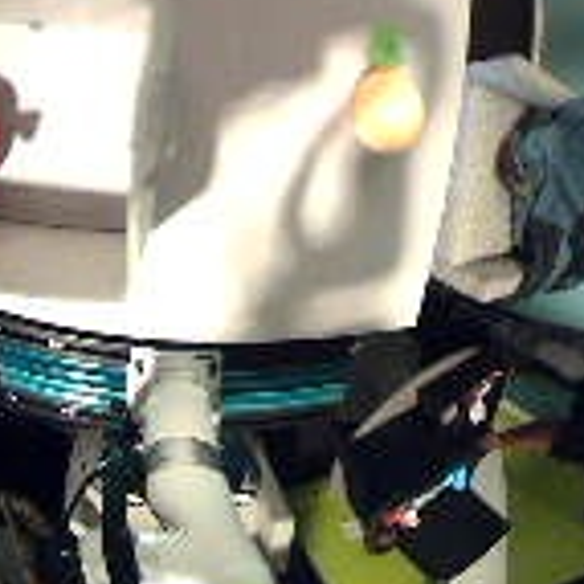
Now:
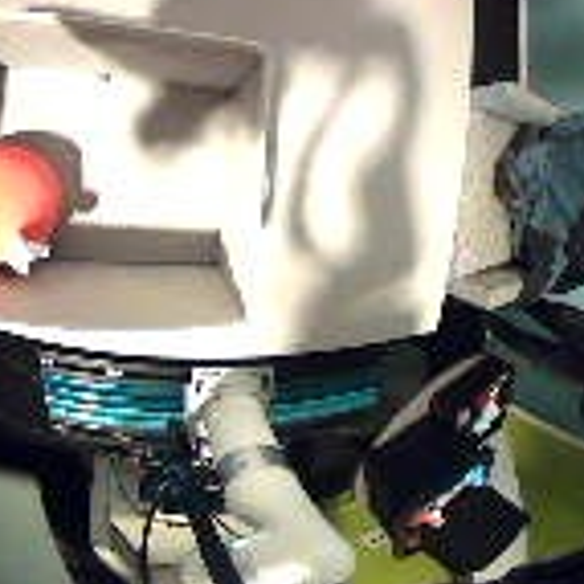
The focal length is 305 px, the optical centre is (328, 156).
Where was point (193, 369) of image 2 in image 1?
[132, 348]
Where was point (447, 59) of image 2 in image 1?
[441, 25]
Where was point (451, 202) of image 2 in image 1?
[440, 184]
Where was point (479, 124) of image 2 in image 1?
[481, 101]
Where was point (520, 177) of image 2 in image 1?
[526, 162]
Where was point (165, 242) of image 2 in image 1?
[94, 207]
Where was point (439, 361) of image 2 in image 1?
[430, 351]
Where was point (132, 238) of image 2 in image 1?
[61, 201]
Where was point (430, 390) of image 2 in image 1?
[417, 382]
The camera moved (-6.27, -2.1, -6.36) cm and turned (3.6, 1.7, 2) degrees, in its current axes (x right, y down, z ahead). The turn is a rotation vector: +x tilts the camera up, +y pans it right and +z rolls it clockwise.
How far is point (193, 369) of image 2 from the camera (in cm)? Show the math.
In image 1: (132, 348)
Lens distortion: too large to triangulate
Depth: about 36.9 cm
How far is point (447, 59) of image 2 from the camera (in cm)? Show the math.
In image 1: (441, 25)
Lens distortion: too large to triangulate
Depth: about 55.6 cm
